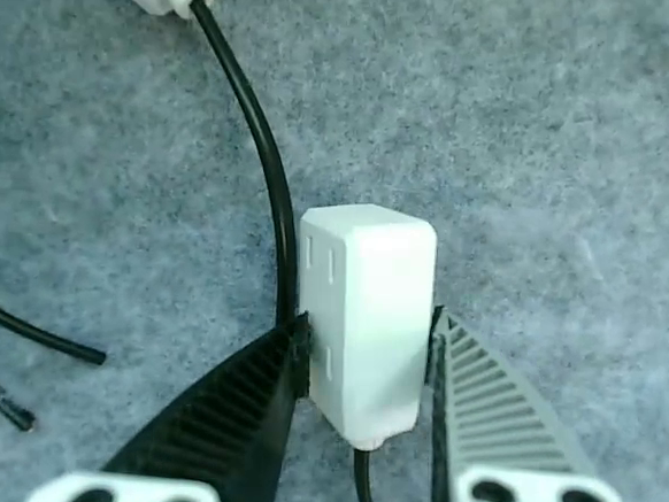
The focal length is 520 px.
depth reading for point <647, 176> = 5.1 inches
point <247, 28> z-depth = 4.9 inches
point <402, 84> observed depth = 5.0 inches
distance from camera to point <459, 465> = 3.1 inches
point <47, 162> to point <489, 408> depth separation = 1.4 inches
depth at point <238, 304> = 5.2 inches
